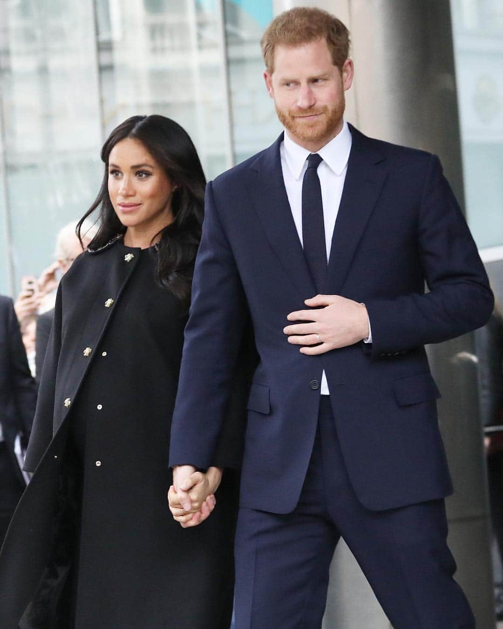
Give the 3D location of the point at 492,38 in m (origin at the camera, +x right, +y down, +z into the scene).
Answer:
(1.25, -1.43, 10.95)

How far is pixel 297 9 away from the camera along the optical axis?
5414mm

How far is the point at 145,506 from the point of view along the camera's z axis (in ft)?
20.8

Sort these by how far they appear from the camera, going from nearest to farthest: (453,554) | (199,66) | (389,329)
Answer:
(389,329), (453,554), (199,66)

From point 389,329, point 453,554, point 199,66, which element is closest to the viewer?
point 389,329

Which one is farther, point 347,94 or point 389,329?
point 347,94

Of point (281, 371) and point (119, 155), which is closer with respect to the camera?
point (281, 371)

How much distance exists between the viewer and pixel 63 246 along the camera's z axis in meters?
11.1

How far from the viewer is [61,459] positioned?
248 inches

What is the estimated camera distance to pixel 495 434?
9062mm

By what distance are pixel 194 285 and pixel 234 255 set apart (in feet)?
0.60

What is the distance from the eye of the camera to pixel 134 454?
6.32m

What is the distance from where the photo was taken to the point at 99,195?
6.88 metres

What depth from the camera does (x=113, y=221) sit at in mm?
6902

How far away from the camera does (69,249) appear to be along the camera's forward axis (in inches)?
436

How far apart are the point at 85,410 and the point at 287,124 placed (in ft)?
4.81

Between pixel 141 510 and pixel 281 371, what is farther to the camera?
pixel 141 510

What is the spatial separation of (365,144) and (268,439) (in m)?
0.82

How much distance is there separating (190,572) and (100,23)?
1736 centimetres

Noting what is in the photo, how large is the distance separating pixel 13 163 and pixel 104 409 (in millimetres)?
17657

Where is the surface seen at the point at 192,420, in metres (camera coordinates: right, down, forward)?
(-0.15, 0.27, 5.33)

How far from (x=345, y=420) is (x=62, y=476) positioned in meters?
1.73

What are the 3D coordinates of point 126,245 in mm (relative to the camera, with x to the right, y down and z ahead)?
(-403, -224, 6824)
